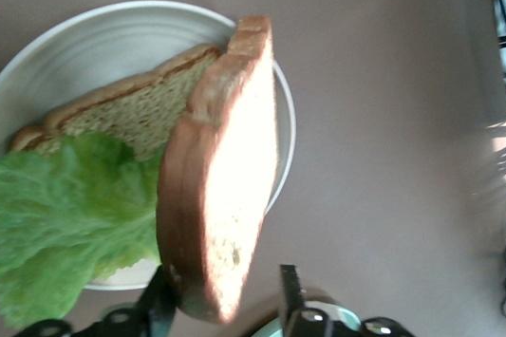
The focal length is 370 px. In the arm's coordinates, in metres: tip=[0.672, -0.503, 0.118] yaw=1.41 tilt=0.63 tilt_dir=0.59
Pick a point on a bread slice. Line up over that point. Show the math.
Bread slice: pixel (218, 170)
Spot straight below the gripper: (226, 284)
Gap right in the image: about -0.003 m
Gap up in the image: about 0.068 m
Image right, in the arm's axes = (cos(yaw), sin(yaw)) = (cos(1.41), sin(1.41)) = (0.160, 0.987)
Image up, in the arm's axes = (-sin(yaw), cos(yaw)) = (-0.987, 0.160)
Move = gap right * image right + gap up * image up = -0.003 * (0.160, 0.987) + 0.068 * (-0.987, 0.160) = (-0.068, 0.008) m
Target = tip + move = (0.672, -0.503) + (-0.068, 0.008) = (0.604, -0.495) m
Distance to move = sqrt((-0.068)^2 + 0.008^2) = 0.068 m
Lined up before moving (within 0.02 m)? 0.068 >= 0.02, so no
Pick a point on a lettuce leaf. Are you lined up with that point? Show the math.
Lettuce leaf: pixel (39, 224)
Spot straight below the gripper: (226, 284)
Gap right in the image: about -0.074 m
Gap up in the image: about 0.005 m
Image right, in the arm's axes = (cos(yaw), sin(yaw)) = (cos(1.41), sin(1.41)) = (0.160, 0.987)
Image up, in the arm's axes = (-sin(yaw), cos(yaw)) = (-0.987, 0.160)
Move = gap right * image right + gap up * image up = -0.074 * (0.160, 0.987) + 0.005 * (-0.987, 0.160) = (-0.017, -0.072) m
Target = tip + move = (0.672, -0.503) + (-0.017, -0.072) = (0.655, -0.575) m
Distance to move = sqrt((-0.017)^2 + (-0.072)^2) = 0.074 m
Lined up (within 0.02 m)? 0.074 >= 0.02, so no
